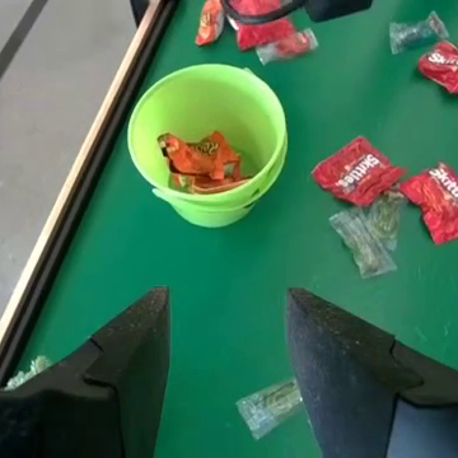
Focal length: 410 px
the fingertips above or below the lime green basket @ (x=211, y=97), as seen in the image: below
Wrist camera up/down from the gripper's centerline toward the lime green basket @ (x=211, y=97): up
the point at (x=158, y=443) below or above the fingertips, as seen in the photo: below
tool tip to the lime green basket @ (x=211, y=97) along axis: 14.4 in
